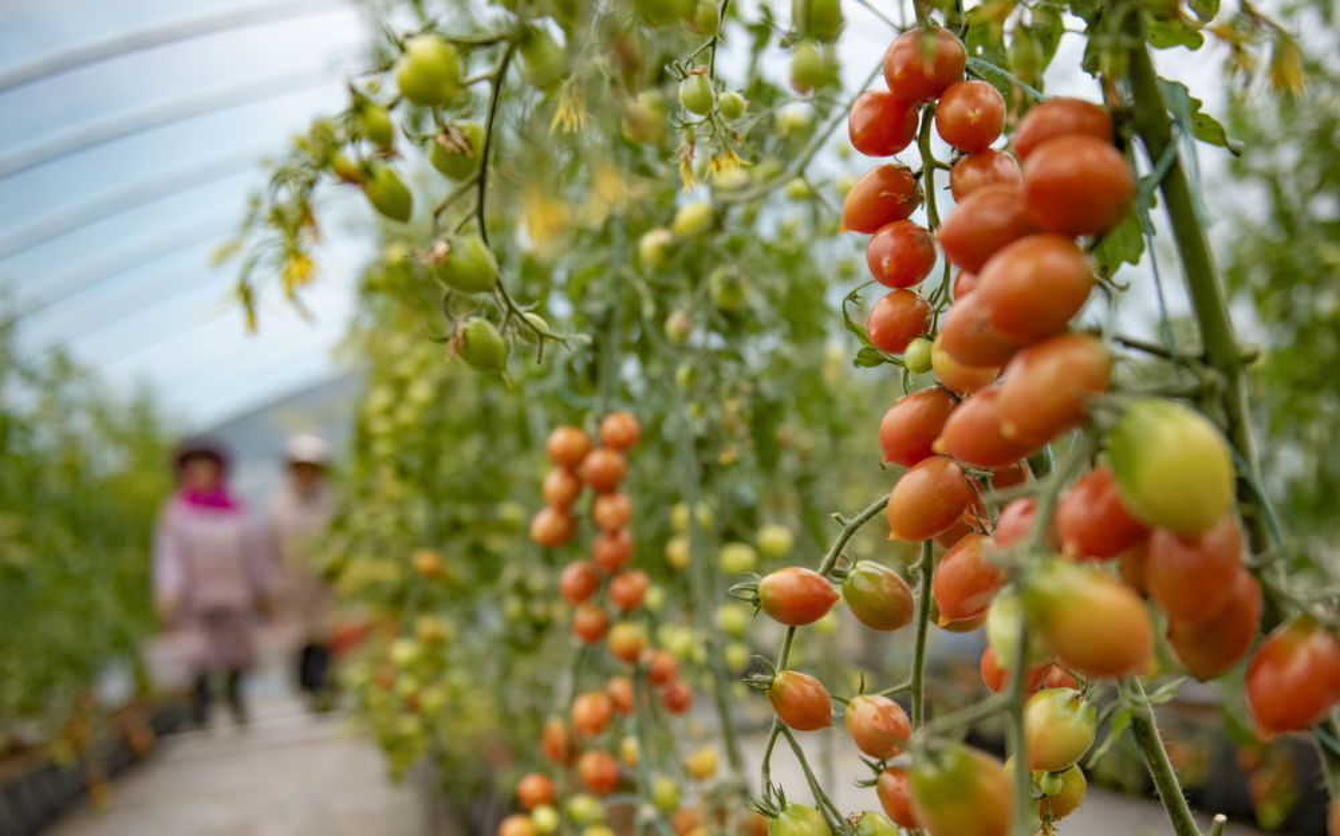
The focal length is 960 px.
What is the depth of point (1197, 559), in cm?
26.1
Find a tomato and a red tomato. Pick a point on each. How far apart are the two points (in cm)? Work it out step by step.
Tomato: at (1171, 466), depth ≈ 24.5 cm
Red tomato: at (1035, 287), depth ≈ 28.3 cm
Difference in the image plane ≈ 5.5 cm
Depth difference = 28.3 − 24.5 = 3.8 cm
Straight-line distance = √(difference in the image plane² + depth difference²) = √(5.5² + 3.8²) = 6.7 cm
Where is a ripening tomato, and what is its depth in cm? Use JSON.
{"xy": [1090, 620], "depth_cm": 25.2}
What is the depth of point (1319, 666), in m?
0.268
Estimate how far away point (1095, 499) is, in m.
0.279
